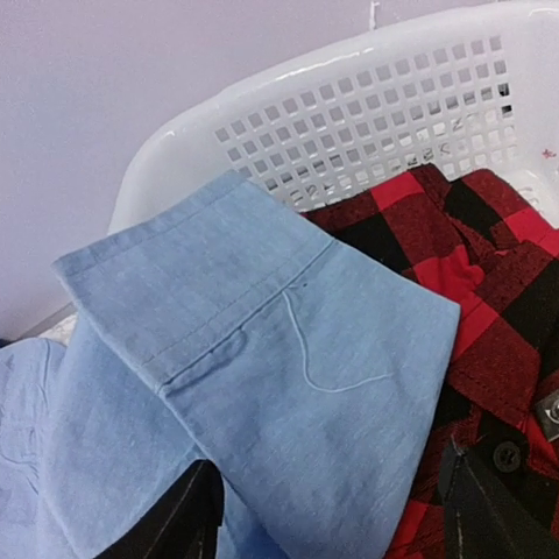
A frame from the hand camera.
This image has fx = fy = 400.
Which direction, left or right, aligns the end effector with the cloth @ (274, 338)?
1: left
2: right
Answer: 1
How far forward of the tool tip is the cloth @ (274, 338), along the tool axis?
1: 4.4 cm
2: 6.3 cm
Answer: 1
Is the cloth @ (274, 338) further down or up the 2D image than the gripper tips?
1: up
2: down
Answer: 1
